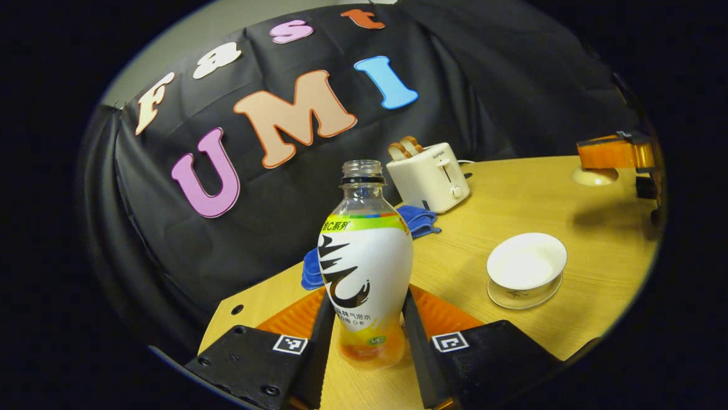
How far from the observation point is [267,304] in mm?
383

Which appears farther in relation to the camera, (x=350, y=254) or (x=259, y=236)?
(x=259, y=236)

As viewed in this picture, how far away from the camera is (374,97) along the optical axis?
61.8 centimetres

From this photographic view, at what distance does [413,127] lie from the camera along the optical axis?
2.215 feet

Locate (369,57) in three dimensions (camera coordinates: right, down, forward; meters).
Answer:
(0.021, -0.678, 0.595)

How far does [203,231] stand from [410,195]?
658 mm

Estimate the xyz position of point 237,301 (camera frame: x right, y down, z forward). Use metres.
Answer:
(-0.390, 0.338, 0.448)

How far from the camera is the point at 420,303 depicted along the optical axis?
10.9 cm

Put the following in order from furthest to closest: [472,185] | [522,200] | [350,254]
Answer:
[472,185] > [522,200] > [350,254]

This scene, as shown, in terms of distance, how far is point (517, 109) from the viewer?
0.56 metres

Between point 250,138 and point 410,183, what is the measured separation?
1.623 feet

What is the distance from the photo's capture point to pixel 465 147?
73.0 centimetres

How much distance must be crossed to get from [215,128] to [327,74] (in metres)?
0.43

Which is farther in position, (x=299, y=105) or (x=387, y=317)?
(x=299, y=105)

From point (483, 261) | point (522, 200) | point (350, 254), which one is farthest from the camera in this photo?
point (522, 200)

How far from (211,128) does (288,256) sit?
54.5 cm

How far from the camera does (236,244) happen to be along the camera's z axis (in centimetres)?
53.1

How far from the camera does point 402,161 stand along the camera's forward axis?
44.2cm

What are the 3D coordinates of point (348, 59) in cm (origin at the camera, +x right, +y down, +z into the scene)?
(-6.1, -63.8, 56.8)

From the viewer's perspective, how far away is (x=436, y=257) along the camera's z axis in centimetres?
30.0

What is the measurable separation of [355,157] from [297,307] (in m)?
0.57

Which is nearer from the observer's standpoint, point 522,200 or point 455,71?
point 522,200

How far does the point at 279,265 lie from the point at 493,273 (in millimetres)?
612
